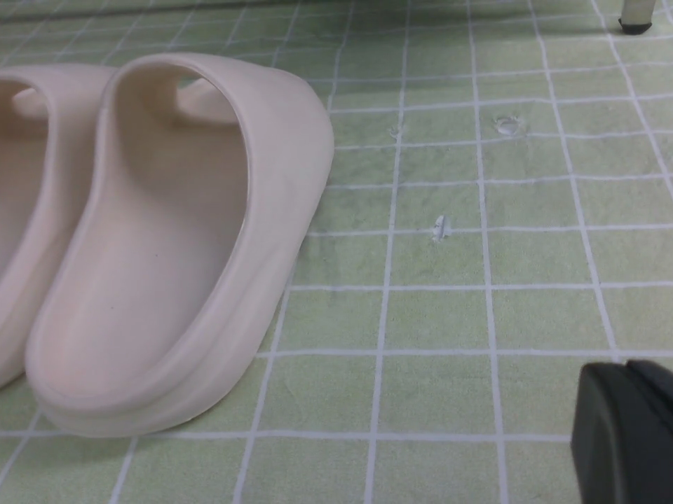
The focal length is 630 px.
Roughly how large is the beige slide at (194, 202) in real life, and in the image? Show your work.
True span: about 19.3 cm
Endpoints: (123, 436), (238, 61)
Apparent span = sqrt((238 - 123)^2 + (436 - 61)^2) = 392 px
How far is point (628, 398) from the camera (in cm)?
10.1
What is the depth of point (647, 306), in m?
0.28
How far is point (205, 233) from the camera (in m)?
0.33
